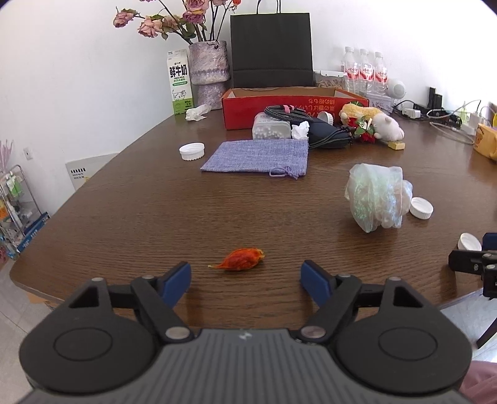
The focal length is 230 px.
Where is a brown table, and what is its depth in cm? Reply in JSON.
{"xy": [155, 218], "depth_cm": 23.7}
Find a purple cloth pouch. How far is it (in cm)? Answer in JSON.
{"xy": [258, 155], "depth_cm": 33.6}
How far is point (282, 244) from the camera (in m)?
0.192
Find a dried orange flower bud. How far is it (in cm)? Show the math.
Pixel: (241, 259)
Edges: (235, 250), (238, 271)
Apparent size = sqrt((238 - 235)^2 + (271 - 250)^2) = 21 px
Actual size ≈ 1.6 cm
Distance from the camera = focal length * actual size / apparent size = 230 * 1.6 / 21 = 17.5 cm
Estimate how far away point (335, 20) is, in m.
0.584
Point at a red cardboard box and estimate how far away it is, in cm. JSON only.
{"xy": [292, 103], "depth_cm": 44.3}
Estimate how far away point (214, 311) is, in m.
0.144
